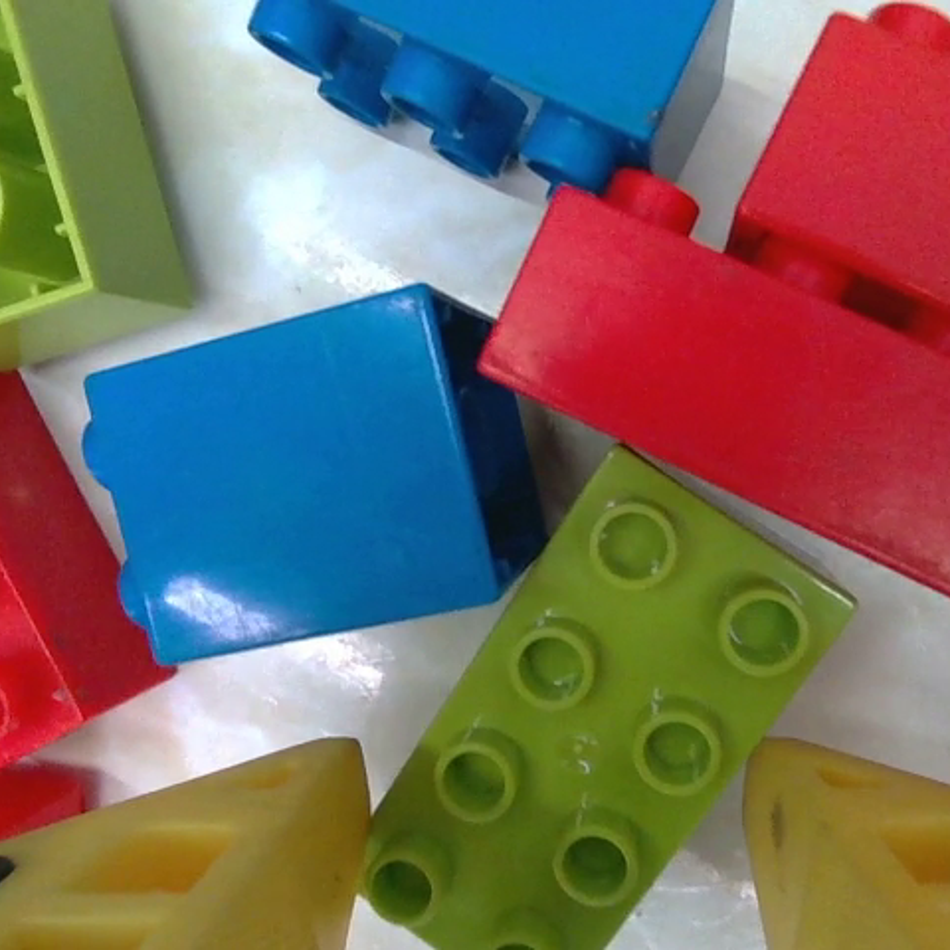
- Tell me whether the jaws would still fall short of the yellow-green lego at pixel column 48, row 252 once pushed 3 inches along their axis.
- no
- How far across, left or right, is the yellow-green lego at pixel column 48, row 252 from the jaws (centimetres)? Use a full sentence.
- The lateral move that lines the hand up with the yellow-green lego at pixel column 48, row 252 is 6.3 centimetres left.
